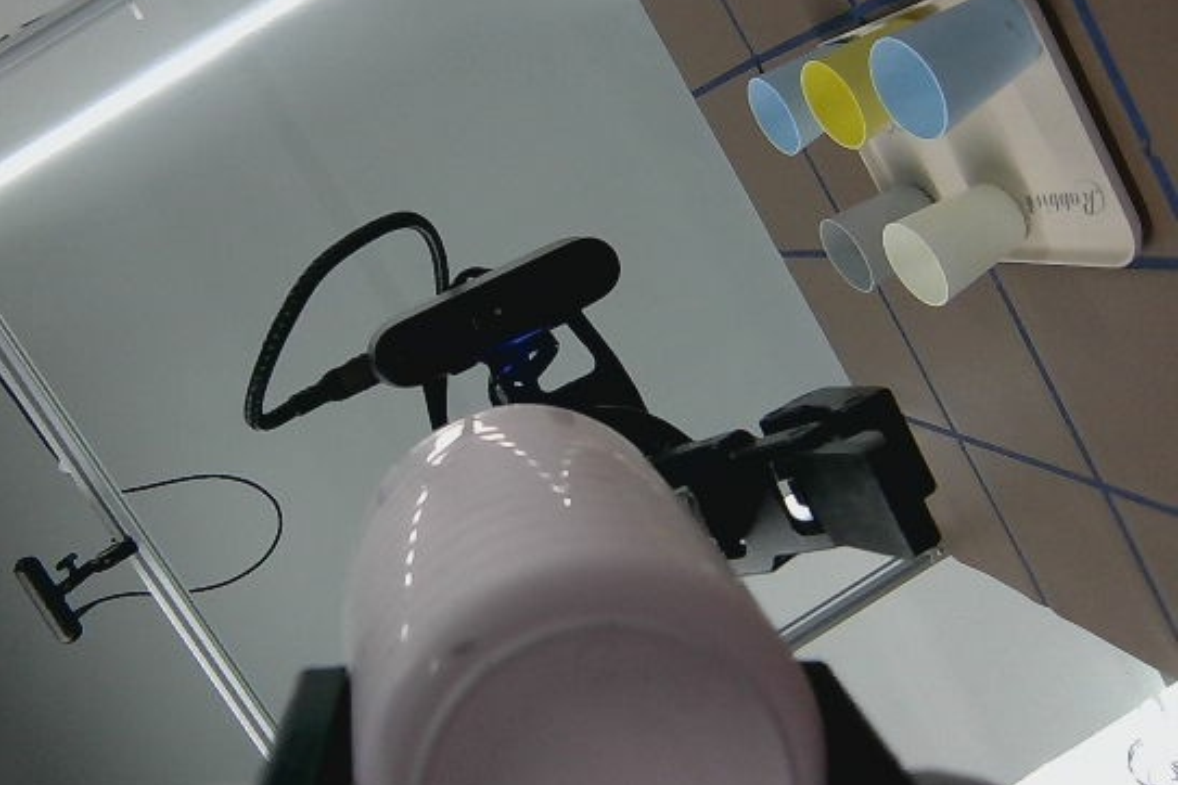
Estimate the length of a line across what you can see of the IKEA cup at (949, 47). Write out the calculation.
Physical size ≈ 6.4 cm
Edge pixels: (934, 16), (978, 105)
Apparent size = √((978 - 934)² + (105 - 16)²) = 99 px
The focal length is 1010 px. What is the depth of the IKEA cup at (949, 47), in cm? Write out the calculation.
Distance = focal length × physical size / apparent size = 1010 × 6.4 / 99 = 65.3 cm
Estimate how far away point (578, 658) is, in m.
0.117
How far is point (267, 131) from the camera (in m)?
2.349
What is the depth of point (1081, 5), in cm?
60.4
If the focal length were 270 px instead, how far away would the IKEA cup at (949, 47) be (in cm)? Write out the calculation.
Distance = focal length × physical size / apparent size = 270 × 6.4 / 99 = 17.5 cm
